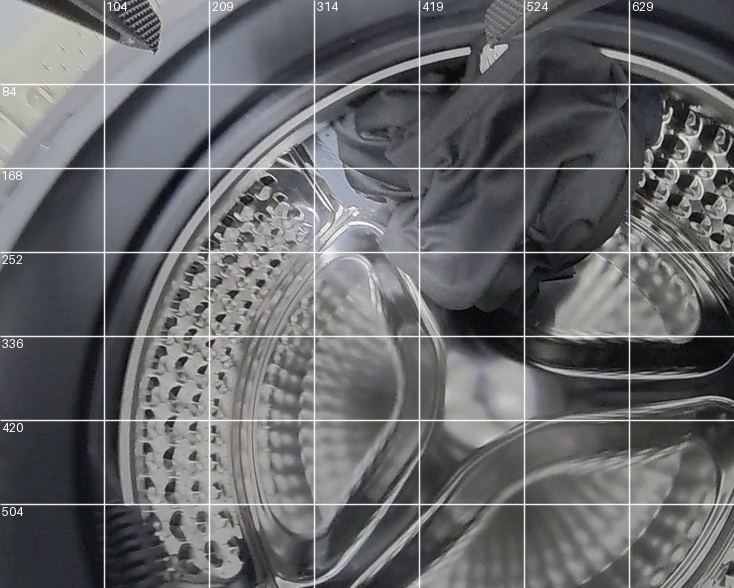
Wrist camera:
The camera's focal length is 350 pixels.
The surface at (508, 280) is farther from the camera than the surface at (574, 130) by 0.074 metres.
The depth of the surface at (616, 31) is 0.110 metres.
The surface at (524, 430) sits 0.260 metres from the camera.
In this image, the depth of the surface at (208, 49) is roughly 0.124 metres.
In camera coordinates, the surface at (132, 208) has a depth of 0.128 metres.
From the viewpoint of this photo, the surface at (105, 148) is 0.108 metres away.
